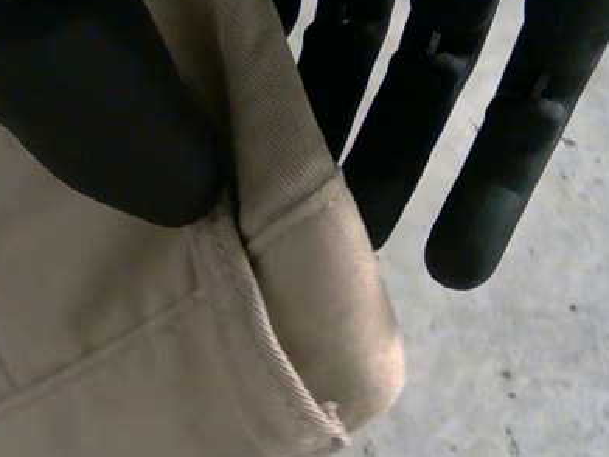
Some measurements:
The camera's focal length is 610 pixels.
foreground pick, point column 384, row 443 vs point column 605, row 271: point column 384, row 443
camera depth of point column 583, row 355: 71.8 centimetres
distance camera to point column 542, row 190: 75.8 centimetres
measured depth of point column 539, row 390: 68.4 centimetres
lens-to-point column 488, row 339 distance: 67.6 centimetres
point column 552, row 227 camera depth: 74.6 centimetres
